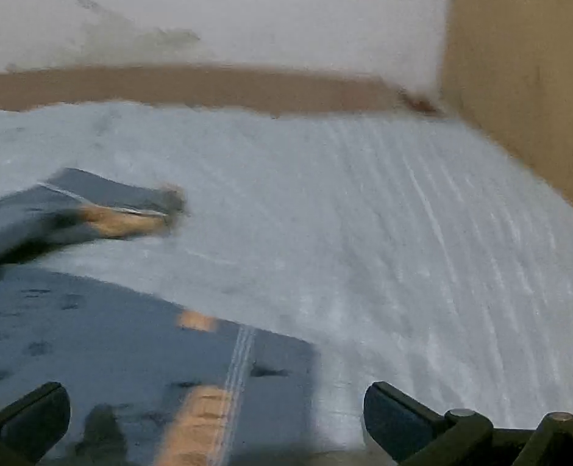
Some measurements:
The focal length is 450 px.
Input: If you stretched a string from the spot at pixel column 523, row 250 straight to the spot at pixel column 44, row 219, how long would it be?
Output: Close to 362 mm.
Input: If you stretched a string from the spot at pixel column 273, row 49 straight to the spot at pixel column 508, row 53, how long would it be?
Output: Close to 715 mm.
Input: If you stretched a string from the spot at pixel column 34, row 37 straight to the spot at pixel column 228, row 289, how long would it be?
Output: Close to 1467 mm.
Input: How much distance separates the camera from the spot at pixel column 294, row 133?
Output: It's 514 mm away.
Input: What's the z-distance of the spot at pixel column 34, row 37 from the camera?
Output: The camera is 1274 mm from the spot at pixel column 34, row 37.
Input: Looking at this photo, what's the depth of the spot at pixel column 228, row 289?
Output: It's roughly 265 mm from the lens.
